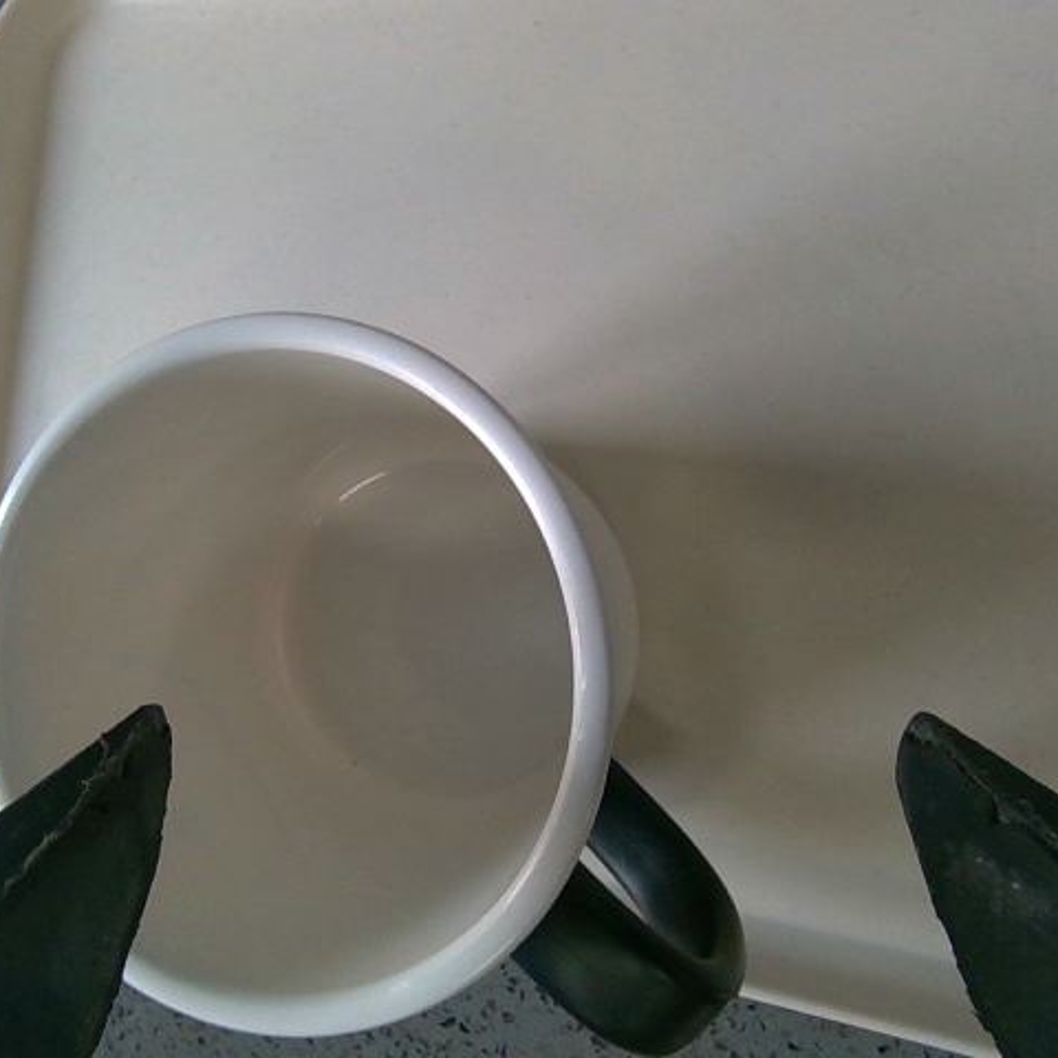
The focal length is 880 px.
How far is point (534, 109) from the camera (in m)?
0.199
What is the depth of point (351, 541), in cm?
20.3
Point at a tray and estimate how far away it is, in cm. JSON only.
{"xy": [807, 276], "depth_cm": 18.0}
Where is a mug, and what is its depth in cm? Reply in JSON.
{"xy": [283, 534], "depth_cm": 19.4}
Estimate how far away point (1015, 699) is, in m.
0.165
